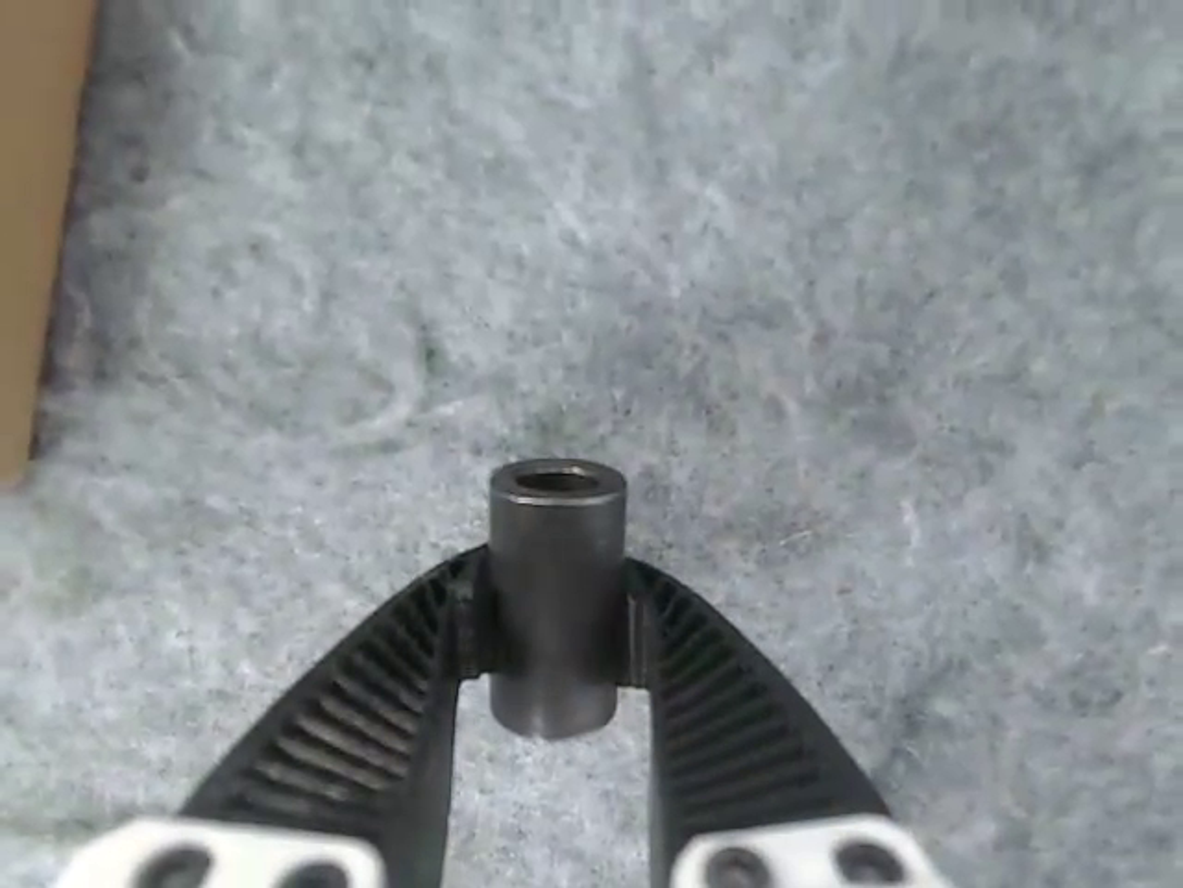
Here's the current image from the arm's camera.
Suppose a half-photo thumbnail must exclude the part of the cardboard box at <43, 32>. Which half, left or right, should it show?
Options: left | right
-> right
With x increasing rightward, is the step dx from the image centre to the cardboard box at <43, 32> positive?
Options: no | yes
-> no
